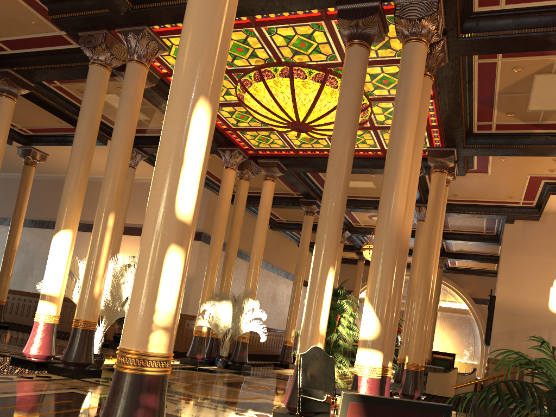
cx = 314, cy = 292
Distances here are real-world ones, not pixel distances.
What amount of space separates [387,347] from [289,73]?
5581mm

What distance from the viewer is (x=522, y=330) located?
15364 mm

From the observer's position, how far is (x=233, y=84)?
9961mm

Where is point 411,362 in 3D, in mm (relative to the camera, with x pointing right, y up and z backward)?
(2164, -1568, -10518)

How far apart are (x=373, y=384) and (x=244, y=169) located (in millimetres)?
9231

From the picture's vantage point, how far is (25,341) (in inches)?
483

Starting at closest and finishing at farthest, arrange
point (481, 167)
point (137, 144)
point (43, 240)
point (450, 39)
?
point (450, 39) < point (481, 167) < point (137, 144) < point (43, 240)

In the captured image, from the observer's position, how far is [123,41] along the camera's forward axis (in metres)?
8.10

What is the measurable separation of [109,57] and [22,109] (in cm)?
650

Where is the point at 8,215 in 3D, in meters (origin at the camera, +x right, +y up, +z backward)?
(-13.21, 3.30, -20.29)

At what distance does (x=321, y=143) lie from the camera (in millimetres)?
12338

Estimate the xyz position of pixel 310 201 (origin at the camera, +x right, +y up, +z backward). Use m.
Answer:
(-0.19, 3.16, -16.40)

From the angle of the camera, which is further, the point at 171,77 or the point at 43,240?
the point at 43,240

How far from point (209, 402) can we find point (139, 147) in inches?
382

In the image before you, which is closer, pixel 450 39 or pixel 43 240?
pixel 450 39

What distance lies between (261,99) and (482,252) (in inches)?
604

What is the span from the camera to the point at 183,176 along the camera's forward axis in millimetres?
3204

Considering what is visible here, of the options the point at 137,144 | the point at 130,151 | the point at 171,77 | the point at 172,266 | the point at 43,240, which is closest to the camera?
the point at 172,266

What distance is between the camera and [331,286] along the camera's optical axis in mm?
6453

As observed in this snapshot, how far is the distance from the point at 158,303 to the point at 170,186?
31.1 inches

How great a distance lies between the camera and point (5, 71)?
10078 millimetres

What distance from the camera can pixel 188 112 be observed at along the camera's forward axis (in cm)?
323

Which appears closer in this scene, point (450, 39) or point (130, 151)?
point (450, 39)
